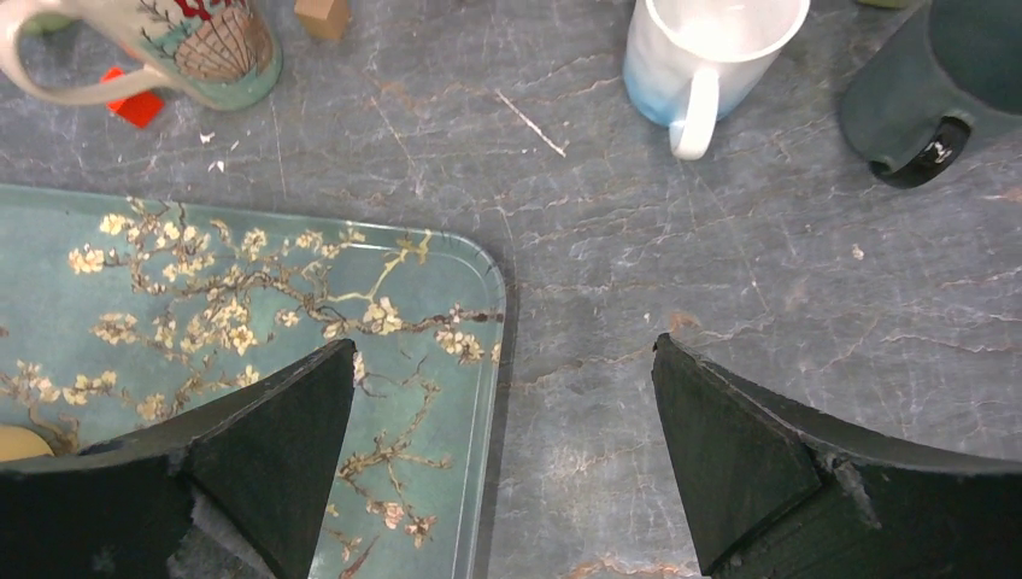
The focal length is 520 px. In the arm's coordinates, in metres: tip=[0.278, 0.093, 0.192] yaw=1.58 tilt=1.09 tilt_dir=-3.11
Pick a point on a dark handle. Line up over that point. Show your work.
Dark handle: pixel (945, 145)
Where the gripper would land: (519, 377)
Error right in the picture ≈ 0.221 m
Error up in the picture ≈ 0.112 m
Picture right, in the arm's axes = (cos(yaw), sin(yaw)) = (cos(1.58), sin(1.58)) = (-0.009, 1.000)
Picture up, in the arm's axes = (-sin(yaw), cos(yaw)) = (-1.000, -0.009)
Move = error right × picture right + error up × picture up = 0.221 × (-0.009, 1.000) + 0.112 × (-1.000, -0.009) = (-0.114, 0.220) m
New position = tip + move = (0.278, 0.093) + (-0.114, 0.220) = (0.164, 0.313) m
Distance to move = √((-0.114)² + 0.220²) = 0.248 m
Lined up before the move (within 0.02 m)? 0.248 ≥ 0.02, so no
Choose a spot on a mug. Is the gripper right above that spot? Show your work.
Mug: pixel (204, 45)
Where the gripper would land: (519, 377)
Error right in the picture ≈ -0.182 m
Error up in the picture ≈ 0.191 m
Picture right, in the arm's axes = (cos(yaw), sin(yaw)) = (cos(1.58), sin(1.58)) = (-0.009, 1.000)
Picture up, in the arm's axes = (-sin(yaw), cos(yaw)) = (-1.000, -0.009)
Move = error right × picture right + error up × picture up = -0.182 × (-0.009, 1.000) + 0.191 × (-1.000, -0.009) = (-0.189, -0.184) m
New position = tip + move = (0.278, 0.093) + (-0.189, -0.184) = (0.089, -0.091) m
Distance to move = √((-0.189)² + (-0.184)²) = 0.264 m
Lined up (within 0.02 m)? 0.264 ≥ 0.02, so no
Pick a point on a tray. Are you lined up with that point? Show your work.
Tray: pixel (168, 298)
Where the gripper would land: (519, 377)
Error right in the picture ≈ -0.233 m
Error up in the picture ≈ 0.052 m
Picture right, in the arm's axes = (cos(yaw), sin(yaw)) = (cos(1.58), sin(1.58)) = (-0.009, 1.000)
Picture up, in the arm's axes = (-sin(yaw), cos(yaw)) = (-1.000, -0.009)
Move = error right × picture right + error up × picture up = -0.233 × (-0.009, 1.000) + 0.052 × (-1.000, -0.009) = (-0.050, -0.233) m
New position = tip + move = (0.278, 0.093) + (-0.050, -0.233) = (0.228, -0.140) m
Distance to move = √((-0.050)² + (-0.233)²) = 0.238 m
Lined up (within 0.02 m)? 0.238 ≥ 0.02, so no
